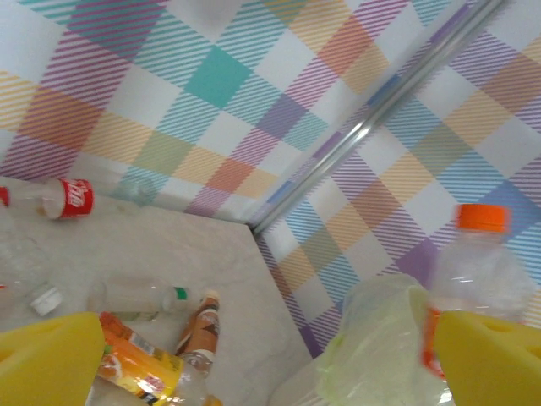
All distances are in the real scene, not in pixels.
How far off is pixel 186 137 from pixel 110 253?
24.1cm

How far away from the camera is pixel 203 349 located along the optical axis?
458 millimetres

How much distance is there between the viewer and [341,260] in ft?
2.60

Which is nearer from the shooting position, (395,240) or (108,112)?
(108,112)

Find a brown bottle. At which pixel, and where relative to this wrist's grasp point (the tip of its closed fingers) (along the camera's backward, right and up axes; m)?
[199,326], offset (-0.403, -0.100, -0.147)

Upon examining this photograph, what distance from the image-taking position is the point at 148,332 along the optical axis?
492mm

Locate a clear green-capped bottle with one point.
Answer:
(135,296)

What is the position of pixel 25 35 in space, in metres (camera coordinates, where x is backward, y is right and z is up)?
(-0.393, -0.287, 0.202)

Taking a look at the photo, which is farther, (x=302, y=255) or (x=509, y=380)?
(x=302, y=255)

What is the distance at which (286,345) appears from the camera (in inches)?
27.00

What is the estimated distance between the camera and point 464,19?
0.67 m

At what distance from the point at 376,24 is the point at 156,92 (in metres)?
0.41

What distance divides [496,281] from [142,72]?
19.44 inches

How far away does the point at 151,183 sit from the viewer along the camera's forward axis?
0.66 metres

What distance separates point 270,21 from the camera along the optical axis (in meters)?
0.51

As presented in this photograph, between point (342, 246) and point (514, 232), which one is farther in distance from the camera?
point (342, 246)

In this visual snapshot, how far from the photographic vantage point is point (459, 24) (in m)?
0.68

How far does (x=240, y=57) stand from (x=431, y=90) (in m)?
0.45

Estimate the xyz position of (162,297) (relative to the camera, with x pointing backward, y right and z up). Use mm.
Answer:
(-495, -154, -139)
